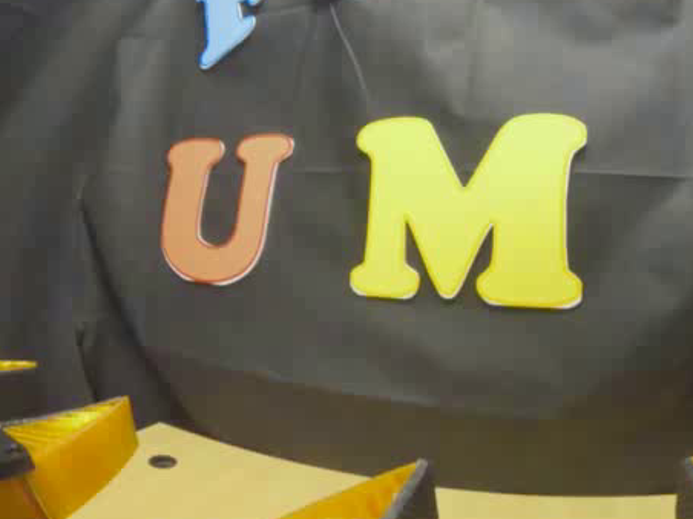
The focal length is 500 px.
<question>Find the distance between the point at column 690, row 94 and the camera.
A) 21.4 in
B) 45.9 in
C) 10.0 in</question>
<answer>A</answer>
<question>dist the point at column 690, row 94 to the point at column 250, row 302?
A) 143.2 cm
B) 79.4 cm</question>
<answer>B</answer>
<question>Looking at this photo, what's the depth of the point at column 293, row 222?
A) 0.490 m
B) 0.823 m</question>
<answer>B</answer>
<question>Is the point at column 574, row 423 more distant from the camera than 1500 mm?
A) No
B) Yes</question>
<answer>A</answer>
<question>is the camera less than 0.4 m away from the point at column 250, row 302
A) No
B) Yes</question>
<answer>A</answer>
